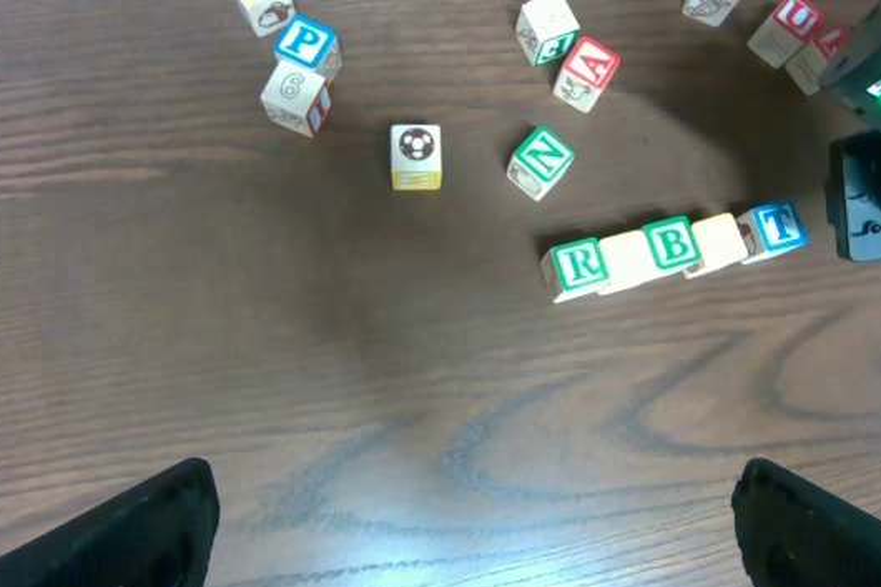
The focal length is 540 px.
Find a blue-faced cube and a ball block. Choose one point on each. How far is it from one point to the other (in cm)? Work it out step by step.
Blue-faced cube: at (306, 47), depth ~ 32.9 cm
Ball block: at (772, 225), depth ~ 33.7 cm
Offset across the image ~ 30.9 cm
Depth offset = 33.7 - 32.9 = 0.8 cm
Total distance = sqrt(offset across the image**2 + depth offset**2) = sqrt(30.9**2 + 0.8**2) = 30.9 cm
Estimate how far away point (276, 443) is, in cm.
31.3
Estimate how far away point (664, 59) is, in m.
0.389
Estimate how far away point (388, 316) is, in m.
0.334
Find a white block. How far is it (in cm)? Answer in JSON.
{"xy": [790, 25], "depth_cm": 36.8}
